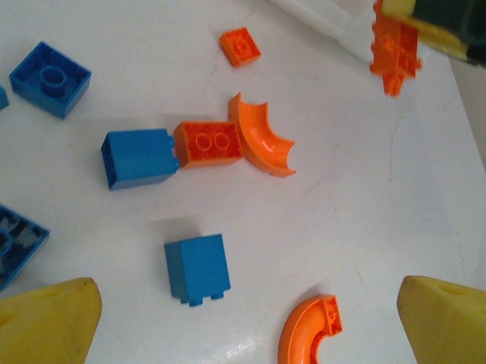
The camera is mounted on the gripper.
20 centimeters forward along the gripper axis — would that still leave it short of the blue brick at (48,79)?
No
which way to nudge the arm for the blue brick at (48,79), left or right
Hmm, left.
